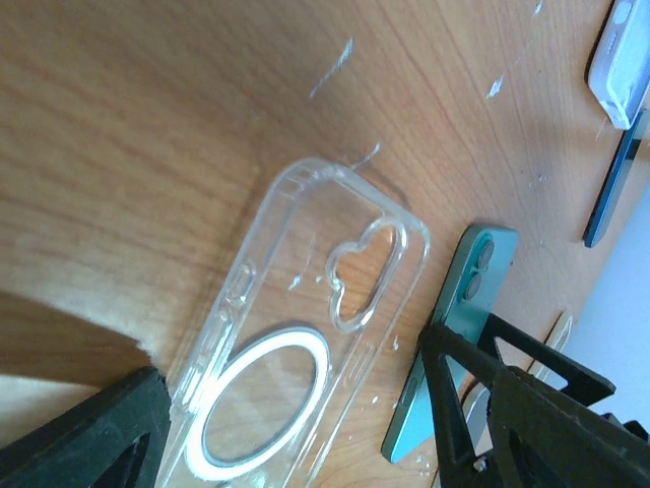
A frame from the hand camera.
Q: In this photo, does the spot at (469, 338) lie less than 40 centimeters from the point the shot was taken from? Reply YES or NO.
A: YES.
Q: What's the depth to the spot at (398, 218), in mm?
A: 148 millimeters.
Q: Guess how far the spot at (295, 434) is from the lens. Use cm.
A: 15.3 centimeters.
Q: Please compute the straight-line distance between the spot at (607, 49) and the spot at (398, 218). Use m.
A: 0.188 meters.
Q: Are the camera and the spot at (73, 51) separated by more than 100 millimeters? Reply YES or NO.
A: NO.
